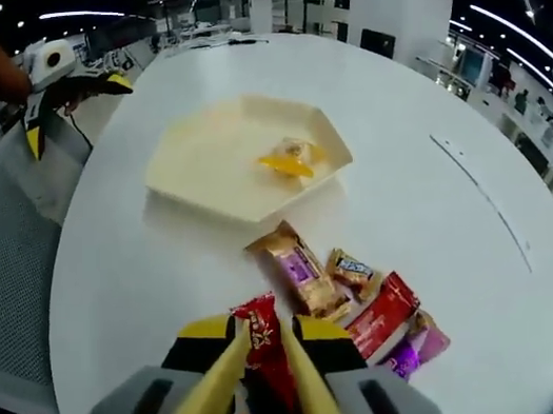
lens-to-spot at (x=288, y=341) distance	84 millimetres.
farther from viewpoint the spot at (x=319, y=151) vs the spot at (x=322, y=221)	The spot at (x=319, y=151).
3D dist the spot at (x=230, y=78) to the spot at (x=288, y=341)	536 millimetres.
nearer the camera, the spot at (x=230, y=78) or the spot at (x=201, y=234)	The spot at (x=201, y=234).
the spot at (x=389, y=156) observed depth	260 millimetres.
the spot at (x=253, y=157) camera depth	242 millimetres.
